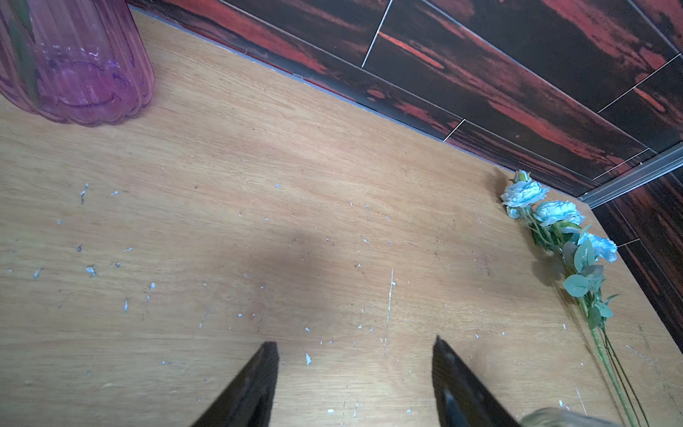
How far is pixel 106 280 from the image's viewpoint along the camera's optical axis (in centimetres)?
16.5

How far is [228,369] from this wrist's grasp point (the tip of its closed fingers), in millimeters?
125

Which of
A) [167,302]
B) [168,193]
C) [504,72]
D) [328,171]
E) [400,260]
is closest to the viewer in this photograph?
[167,302]

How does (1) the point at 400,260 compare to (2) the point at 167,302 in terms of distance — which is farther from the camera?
(1) the point at 400,260

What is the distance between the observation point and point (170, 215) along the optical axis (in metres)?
0.20

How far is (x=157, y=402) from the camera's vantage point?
0.484 ft

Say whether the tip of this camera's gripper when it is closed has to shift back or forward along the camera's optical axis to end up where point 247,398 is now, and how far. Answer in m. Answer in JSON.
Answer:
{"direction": "back", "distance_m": 0.029}

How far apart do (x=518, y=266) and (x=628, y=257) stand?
1.520ft

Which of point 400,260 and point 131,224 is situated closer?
point 131,224

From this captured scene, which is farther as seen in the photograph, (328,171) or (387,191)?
(387,191)

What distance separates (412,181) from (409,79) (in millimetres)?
161

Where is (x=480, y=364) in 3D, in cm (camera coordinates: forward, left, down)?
(25.9, -14.2, 15.0)

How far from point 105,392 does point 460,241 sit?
373 millimetres

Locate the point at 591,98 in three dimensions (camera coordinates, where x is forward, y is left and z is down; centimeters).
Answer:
(42.8, -43.3, -19.9)

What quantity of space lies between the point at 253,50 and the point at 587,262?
0.58 metres

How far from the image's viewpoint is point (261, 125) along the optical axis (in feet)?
0.97

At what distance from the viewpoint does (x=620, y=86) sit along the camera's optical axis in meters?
0.41

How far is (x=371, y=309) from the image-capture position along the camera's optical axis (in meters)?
0.24

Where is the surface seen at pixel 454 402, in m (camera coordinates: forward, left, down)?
(0.075, -0.033, 0.055)

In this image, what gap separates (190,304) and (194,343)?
1.04 inches

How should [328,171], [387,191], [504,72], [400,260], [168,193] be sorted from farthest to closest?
[504,72], [387,191], [328,171], [400,260], [168,193]

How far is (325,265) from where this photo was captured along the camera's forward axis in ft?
0.79

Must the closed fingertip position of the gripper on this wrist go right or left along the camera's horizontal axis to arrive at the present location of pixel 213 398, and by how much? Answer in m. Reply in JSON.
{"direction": "left", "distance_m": 0.091}

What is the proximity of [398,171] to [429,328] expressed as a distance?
209 millimetres

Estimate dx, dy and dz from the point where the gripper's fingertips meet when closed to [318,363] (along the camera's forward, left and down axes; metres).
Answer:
(0.099, 0.026, 0.061)

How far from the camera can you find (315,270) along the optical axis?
232mm

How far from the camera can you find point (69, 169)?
18.9 cm
